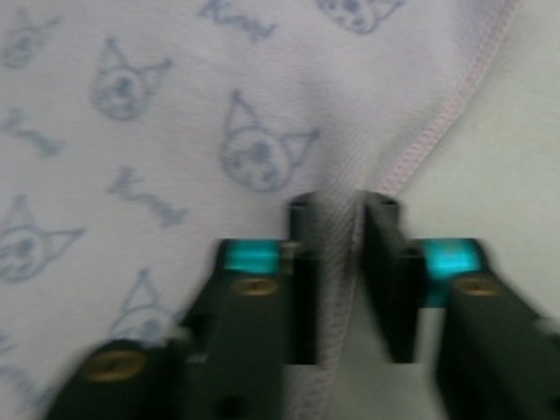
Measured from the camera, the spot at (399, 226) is 8.1 cm away.
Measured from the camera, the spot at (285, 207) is 10.8 cm away.
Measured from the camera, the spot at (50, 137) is 14.6 cm away.
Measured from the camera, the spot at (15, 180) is 13.6 cm away.
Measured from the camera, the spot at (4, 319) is 10.6 cm away.
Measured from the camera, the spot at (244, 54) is 13.9 cm away.
